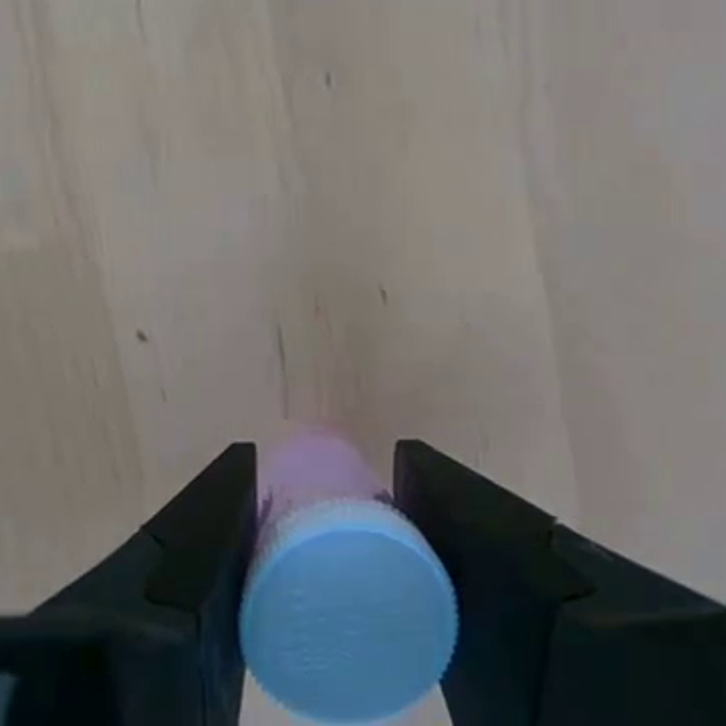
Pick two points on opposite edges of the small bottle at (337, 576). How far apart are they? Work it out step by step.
True size: about 2.2 cm
Edges: (253, 566), (453, 592)
Size in the image = sqrt((453 - 253)^2 + (592 - 566)^2) = 202 px
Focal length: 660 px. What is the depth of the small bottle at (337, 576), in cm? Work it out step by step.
Depth = focal length * true size / size in the image = 660 * 2.2 / 202 = 7.2 cm
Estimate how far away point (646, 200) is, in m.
0.135
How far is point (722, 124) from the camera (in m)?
0.132
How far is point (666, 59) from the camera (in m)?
0.133
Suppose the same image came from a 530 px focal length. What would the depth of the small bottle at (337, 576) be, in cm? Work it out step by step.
Depth = focal length * true size / size in the image = 530 * 2.2 / 202 = 5.8 cm
